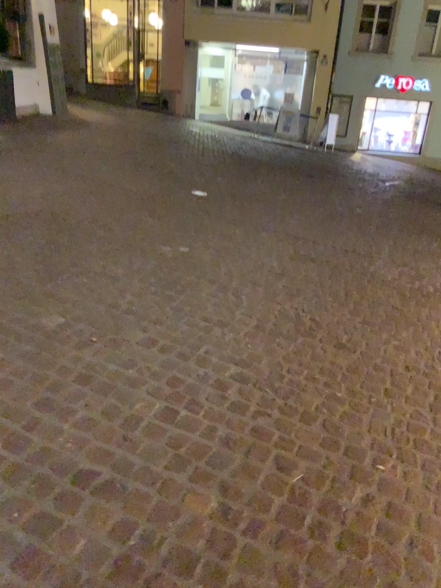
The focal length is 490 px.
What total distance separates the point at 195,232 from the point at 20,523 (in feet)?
10.4

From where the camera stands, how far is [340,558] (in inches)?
57.3

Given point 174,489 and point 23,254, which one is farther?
point 23,254

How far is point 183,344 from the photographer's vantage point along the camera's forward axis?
8.20 ft

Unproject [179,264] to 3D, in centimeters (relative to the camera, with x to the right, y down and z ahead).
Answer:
(-30, -17, 355)

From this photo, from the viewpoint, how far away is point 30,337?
239 centimetres

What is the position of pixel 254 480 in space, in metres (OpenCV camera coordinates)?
(0.12, 0.68, 1.71)

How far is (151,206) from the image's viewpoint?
4.93 meters

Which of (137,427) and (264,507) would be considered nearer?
(264,507)

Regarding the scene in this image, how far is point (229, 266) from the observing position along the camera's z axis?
364 cm

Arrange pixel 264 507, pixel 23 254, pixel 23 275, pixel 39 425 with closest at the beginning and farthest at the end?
pixel 264 507
pixel 39 425
pixel 23 275
pixel 23 254

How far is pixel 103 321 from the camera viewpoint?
262 cm

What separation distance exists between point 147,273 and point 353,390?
5.27ft

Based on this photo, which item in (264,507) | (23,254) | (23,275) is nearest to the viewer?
(264,507)

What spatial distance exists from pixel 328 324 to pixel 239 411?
113 cm

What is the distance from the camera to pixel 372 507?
5.43 feet

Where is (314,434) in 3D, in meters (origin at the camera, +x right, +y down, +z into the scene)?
(0.39, 0.60, 1.98)

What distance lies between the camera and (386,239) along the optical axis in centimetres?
497

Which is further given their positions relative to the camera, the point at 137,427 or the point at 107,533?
the point at 137,427

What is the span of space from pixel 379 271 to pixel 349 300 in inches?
33.0

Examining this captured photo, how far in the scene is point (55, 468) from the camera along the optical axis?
165 cm

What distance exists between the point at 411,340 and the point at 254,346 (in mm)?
1021

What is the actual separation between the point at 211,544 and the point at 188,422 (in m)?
0.56
